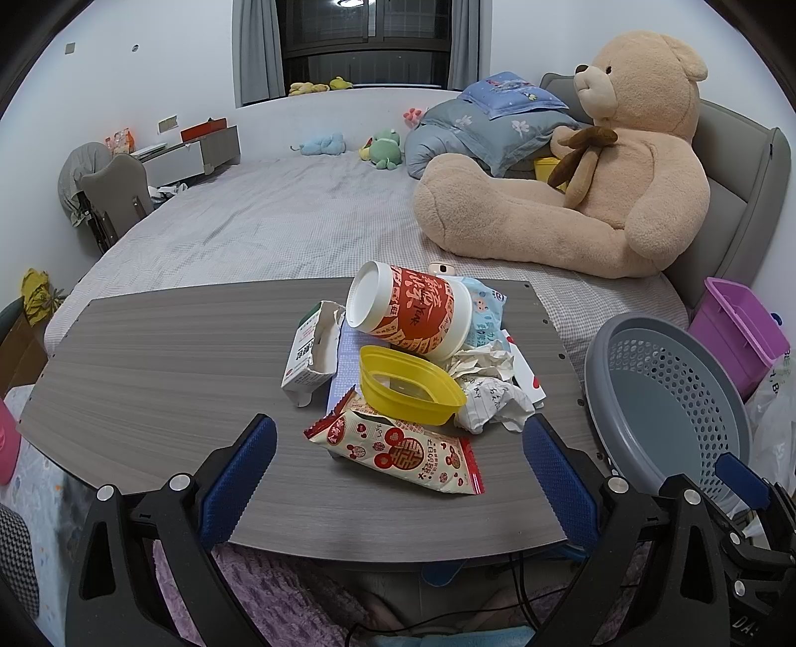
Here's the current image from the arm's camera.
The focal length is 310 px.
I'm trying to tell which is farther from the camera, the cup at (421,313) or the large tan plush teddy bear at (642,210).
large tan plush teddy bear
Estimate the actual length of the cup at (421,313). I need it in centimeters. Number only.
10.0
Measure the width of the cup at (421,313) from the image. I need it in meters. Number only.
0.058
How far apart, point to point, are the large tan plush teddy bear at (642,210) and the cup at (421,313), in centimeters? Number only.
51.6
